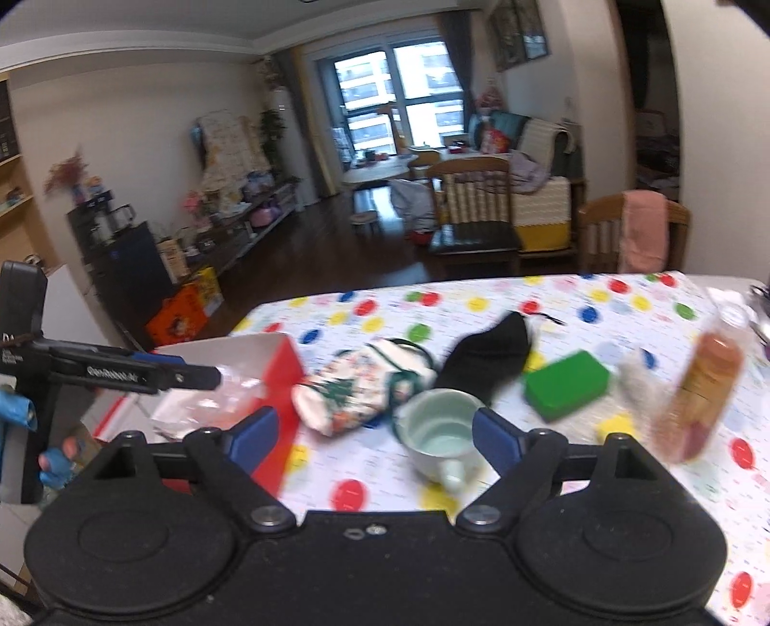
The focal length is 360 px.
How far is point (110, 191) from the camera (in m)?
1.883
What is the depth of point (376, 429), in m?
0.452
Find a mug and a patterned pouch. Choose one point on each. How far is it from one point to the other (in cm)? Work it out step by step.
Mug: at (434, 424), depth: about 39.1 cm
Patterned pouch: at (365, 383), depth: about 51.2 cm
Difference across the image: about 8.6 cm
Depth difference = 51.2 - 39.1 = 12.1 cm
Straight-line distance = sqrt(difference across the image^2 + depth difference^2) = sqrt(8.6^2 + 12.1^2) = 14.8 cm
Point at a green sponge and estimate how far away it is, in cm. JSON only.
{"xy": [565, 385], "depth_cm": 38.5}
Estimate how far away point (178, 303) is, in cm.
221.9
